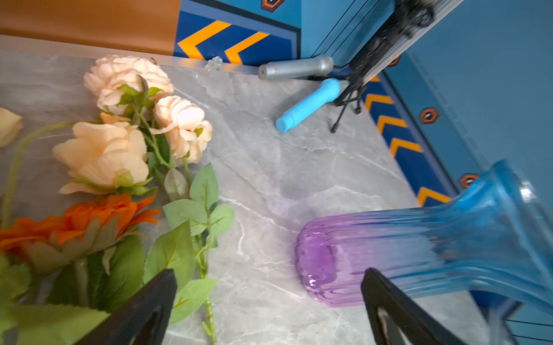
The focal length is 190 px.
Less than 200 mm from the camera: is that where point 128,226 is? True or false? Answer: true
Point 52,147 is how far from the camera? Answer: 18.4 cm
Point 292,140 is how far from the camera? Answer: 36.6 cm
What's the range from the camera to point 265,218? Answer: 27.2 cm
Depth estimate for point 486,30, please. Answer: 45.7 cm
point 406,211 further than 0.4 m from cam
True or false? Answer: false
